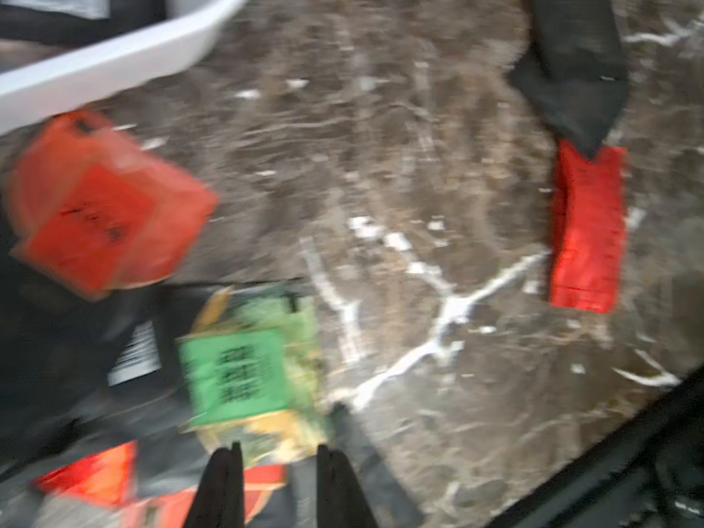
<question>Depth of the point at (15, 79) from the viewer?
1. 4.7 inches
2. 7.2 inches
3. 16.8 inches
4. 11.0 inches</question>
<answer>1. 4.7 inches</answer>
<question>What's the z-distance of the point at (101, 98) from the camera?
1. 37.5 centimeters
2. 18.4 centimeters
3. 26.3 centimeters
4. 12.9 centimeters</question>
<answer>2. 18.4 centimeters</answer>
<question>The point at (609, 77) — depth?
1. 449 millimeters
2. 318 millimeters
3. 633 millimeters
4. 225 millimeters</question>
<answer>2. 318 millimeters</answer>
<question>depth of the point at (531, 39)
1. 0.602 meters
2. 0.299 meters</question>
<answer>2. 0.299 meters</answer>
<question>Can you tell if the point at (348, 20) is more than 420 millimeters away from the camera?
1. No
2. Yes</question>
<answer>1. No</answer>
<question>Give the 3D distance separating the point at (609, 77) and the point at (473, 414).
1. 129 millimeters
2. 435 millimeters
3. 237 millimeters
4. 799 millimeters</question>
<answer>3. 237 millimeters</answer>
